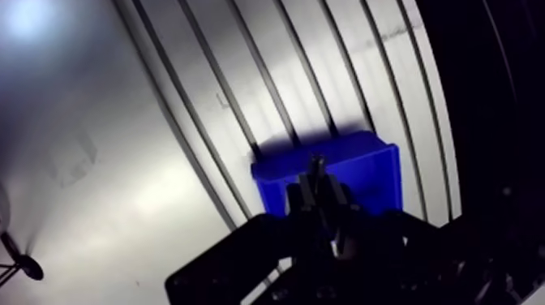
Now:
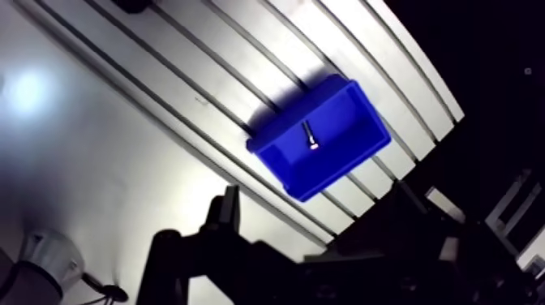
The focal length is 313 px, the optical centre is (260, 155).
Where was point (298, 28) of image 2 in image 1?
[355, 71]
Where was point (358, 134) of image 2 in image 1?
[368, 199]
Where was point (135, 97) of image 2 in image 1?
[151, 67]
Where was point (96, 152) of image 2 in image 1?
[79, 108]
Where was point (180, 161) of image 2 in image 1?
[170, 158]
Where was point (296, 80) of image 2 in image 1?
[329, 121]
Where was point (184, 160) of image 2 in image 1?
[175, 159]
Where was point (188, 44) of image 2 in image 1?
[237, 35]
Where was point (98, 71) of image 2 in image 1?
[124, 20]
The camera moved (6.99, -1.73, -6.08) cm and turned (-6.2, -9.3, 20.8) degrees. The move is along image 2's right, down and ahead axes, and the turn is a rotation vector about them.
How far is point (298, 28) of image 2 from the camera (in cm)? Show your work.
Match in image 1: (355, 71)
Lens distortion: too large to triangulate
Estimated depth: about 39.2 cm
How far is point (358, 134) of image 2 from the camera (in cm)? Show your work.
Match in image 1: (368, 199)
Lens distortion: too large to triangulate
Estimated depth: about 43.2 cm
